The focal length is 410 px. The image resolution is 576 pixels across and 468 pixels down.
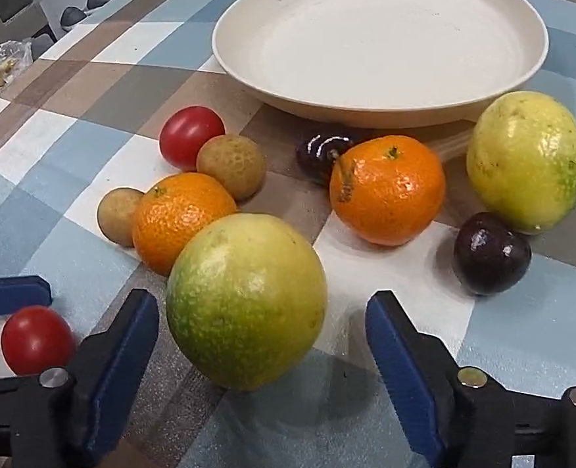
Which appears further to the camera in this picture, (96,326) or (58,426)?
(96,326)

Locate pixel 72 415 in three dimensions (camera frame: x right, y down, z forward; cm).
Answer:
(-4.2, 3.8, 6.7)

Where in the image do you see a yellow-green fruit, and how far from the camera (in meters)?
[528,161], 0.125 meters

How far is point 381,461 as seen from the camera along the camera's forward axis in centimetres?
12.4

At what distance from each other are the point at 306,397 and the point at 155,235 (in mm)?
85

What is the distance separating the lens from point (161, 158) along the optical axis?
0.233 meters

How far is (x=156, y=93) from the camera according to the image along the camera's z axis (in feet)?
0.908

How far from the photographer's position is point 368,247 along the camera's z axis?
0.568 feet

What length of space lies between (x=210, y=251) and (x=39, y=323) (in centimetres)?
9.0

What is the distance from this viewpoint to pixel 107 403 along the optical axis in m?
0.075

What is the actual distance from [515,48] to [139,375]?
276 mm

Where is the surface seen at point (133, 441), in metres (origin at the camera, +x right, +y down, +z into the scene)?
(-0.062, 0.087, 0.142)

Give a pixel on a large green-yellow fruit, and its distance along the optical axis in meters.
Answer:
[246, 299], 0.116 meters

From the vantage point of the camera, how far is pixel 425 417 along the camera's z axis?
0.075 metres

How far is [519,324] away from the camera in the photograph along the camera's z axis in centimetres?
14.0

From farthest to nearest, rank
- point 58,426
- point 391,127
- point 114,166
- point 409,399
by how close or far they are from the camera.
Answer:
point 114,166 → point 391,127 → point 409,399 → point 58,426

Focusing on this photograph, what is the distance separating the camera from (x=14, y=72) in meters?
0.593

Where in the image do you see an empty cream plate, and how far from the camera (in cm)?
(377,45), 25.3 cm

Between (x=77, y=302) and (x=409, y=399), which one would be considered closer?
(x=409, y=399)

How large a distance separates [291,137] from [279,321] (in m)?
0.129
